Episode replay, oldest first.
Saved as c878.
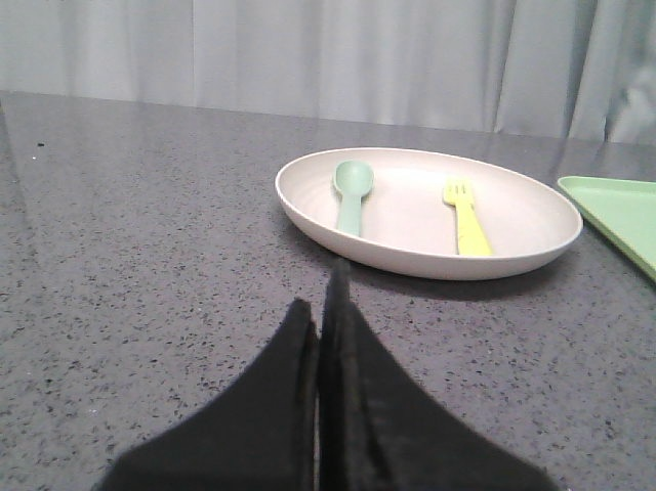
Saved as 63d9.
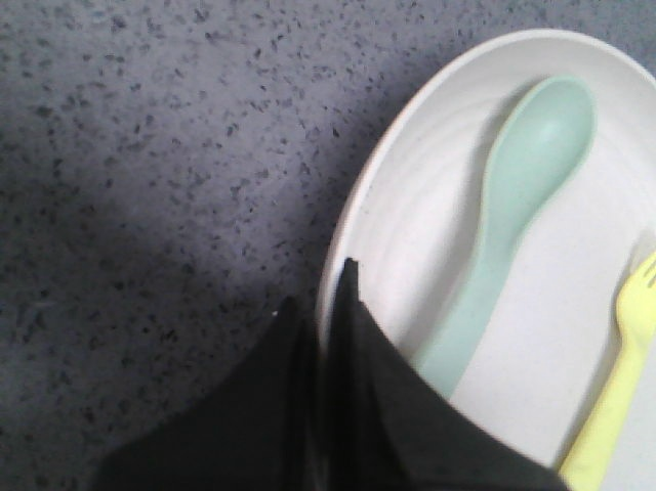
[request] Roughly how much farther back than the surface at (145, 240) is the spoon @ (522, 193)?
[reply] Roughly 5.9cm.
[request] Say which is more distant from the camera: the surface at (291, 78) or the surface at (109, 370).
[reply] The surface at (291, 78).
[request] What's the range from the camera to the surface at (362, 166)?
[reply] Roughly 16.4cm.
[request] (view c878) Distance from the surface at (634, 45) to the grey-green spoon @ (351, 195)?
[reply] Roughly 53.9cm.
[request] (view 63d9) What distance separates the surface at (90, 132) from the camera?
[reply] Roughly 12.1cm.
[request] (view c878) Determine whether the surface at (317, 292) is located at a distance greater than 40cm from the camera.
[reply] No.
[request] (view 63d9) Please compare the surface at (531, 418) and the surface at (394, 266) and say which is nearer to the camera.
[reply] The surface at (394, 266).
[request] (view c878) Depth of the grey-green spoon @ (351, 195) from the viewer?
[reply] Roughly 41.5cm.
